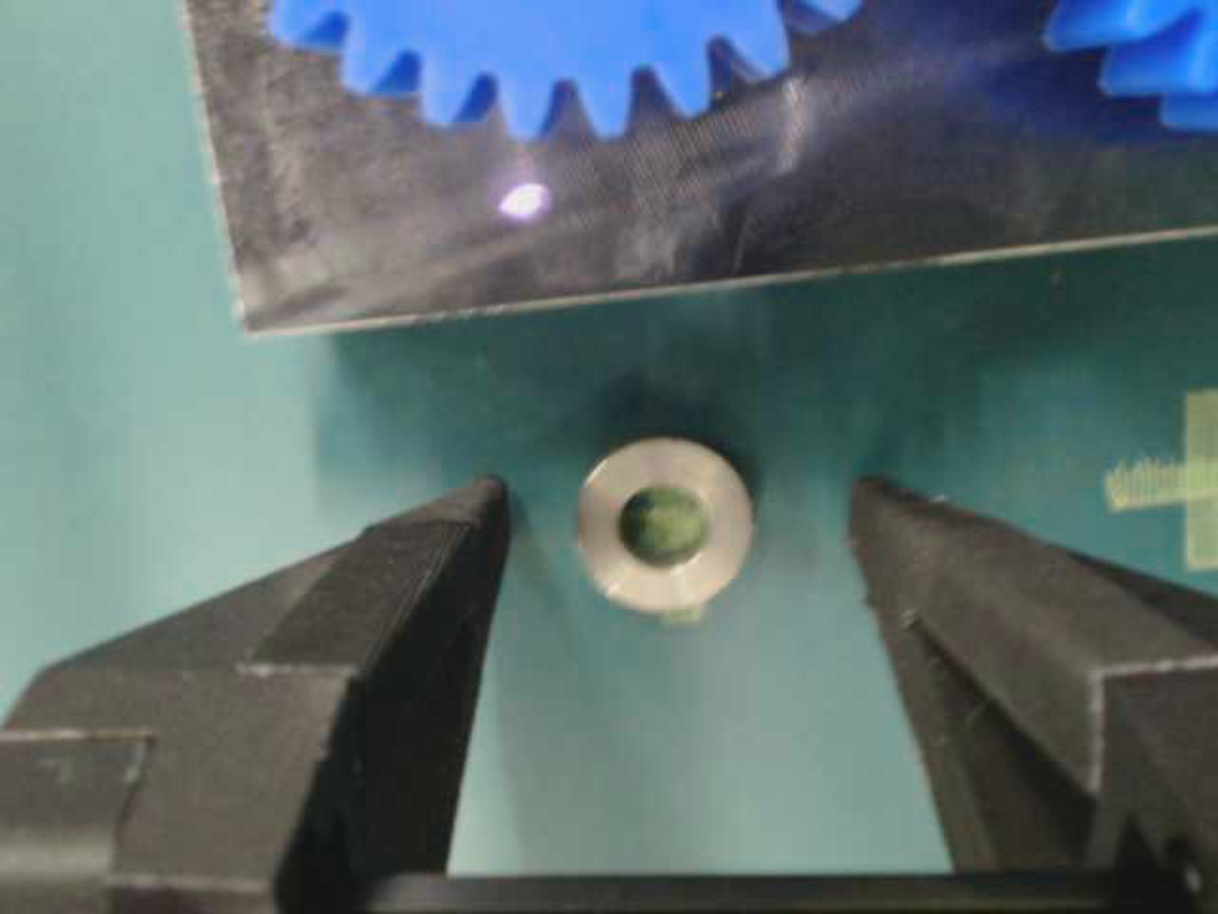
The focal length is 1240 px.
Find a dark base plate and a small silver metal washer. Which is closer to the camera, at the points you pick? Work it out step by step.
Dark base plate: pixel (762, 191), depth ≈ 13.8 cm
Small silver metal washer: pixel (665, 524), depth ≈ 17.3 cm
Compare the depths: 13.8 < 17.3
Closer: dark base plate
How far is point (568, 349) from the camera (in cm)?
16.7
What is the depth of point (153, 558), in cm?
17.8
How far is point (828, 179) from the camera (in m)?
0.137
